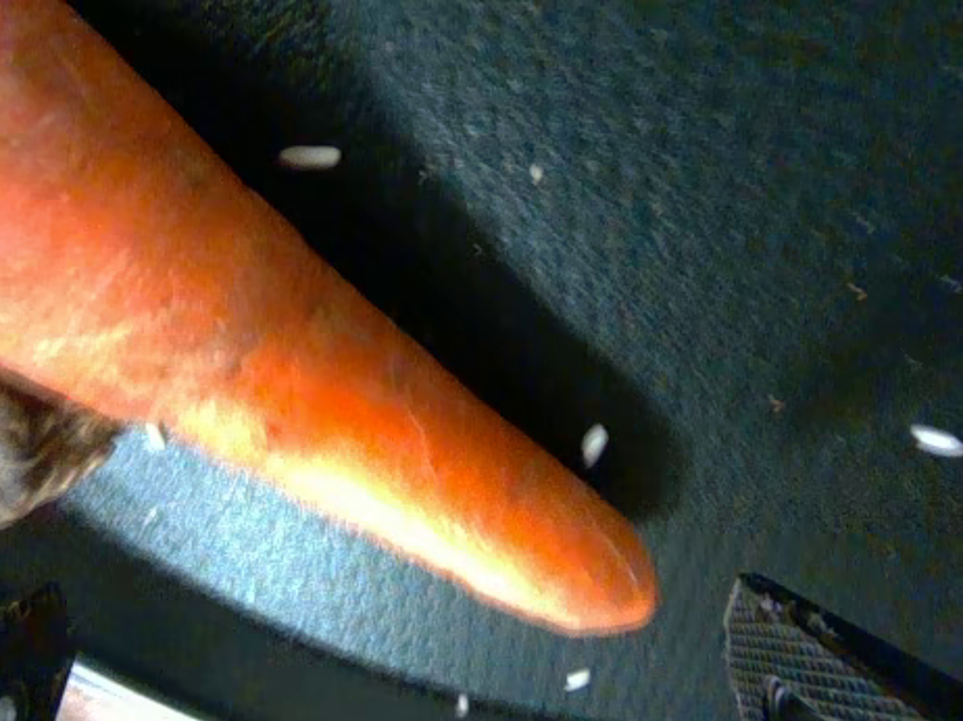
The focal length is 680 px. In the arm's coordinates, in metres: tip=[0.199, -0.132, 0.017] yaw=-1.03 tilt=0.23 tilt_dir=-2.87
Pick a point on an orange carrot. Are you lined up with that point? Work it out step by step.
Orange carrot: at (244, 342)
Spot straight below the gripper: (408, 478)
Offset right in the picture ~ -0.016 m
Offset up in the picture ~ 0.043 m
Picture right, in the arm's axes = (cos(yaw), sin(yaw)) = (cos(-1.03), sin(-1.03)) = (0.515, -0.857)
Picture up, in the arm's axes = (-sin(yaw), cos(yaw)) = (0.857, 0.515)
Move = offset right * picture right + offset up * picture up = -0.016 * (0.515, -0.857) + 0.043 * (0.857, 0.515) = (0.029, 0.036) m
Goal = tip + move = (0.199, -0.132) + (0.029, 0.036) = (0.228, -0.096) m
Distance to move = sqrt(0.029**2 + 0.036**2) = 0.046 m
Lined up (within 0.02 m)? 0.046 >= 0.02, so no
